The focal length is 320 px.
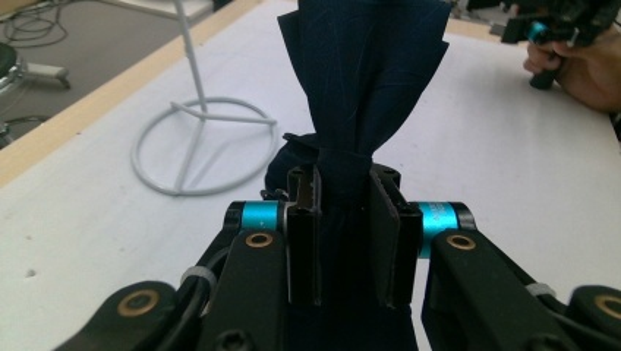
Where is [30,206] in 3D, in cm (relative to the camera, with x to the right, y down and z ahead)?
(-22.7, 2.6, 25.6)

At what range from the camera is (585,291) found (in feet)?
0.184

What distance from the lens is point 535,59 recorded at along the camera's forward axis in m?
0.361

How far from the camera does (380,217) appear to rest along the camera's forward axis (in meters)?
0.088

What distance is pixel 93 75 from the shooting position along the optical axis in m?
1.502

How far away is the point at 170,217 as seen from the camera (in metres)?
0.253

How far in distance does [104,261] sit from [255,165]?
137mm

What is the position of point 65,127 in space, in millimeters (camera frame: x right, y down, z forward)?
(-270, -52, 346)

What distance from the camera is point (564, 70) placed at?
364 mm

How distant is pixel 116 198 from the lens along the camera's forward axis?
0.865 ft

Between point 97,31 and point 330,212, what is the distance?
2.239 meters

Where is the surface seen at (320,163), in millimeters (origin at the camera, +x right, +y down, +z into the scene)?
(3, -4, 101)

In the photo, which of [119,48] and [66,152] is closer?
[66,152]

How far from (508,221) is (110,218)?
0.321 m

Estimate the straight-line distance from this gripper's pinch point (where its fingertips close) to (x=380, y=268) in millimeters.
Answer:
33

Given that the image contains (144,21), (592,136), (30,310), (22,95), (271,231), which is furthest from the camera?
(144,21)

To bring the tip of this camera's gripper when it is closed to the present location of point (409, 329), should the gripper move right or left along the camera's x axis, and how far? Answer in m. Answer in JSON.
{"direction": "right", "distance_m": 0.020}

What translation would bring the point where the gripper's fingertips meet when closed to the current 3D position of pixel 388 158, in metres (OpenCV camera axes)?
(0.064, -0.023, 0.188)

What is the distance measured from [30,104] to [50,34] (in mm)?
676

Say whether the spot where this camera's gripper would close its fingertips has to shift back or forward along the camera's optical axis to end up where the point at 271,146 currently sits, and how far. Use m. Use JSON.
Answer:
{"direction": "forward", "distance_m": 0.190}

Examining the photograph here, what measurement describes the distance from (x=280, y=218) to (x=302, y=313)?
1.09 inches

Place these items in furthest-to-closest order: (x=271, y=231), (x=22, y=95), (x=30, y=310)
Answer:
(x=22, y=95)
(x=30, y=310)
(x=271, y=231)

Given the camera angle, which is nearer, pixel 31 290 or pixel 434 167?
pixel 31 290

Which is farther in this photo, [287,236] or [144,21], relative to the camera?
[144,21]

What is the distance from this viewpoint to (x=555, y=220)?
26.1 cm

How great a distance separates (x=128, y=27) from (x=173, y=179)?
2012 mm

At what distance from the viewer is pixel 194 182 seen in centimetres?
27.7
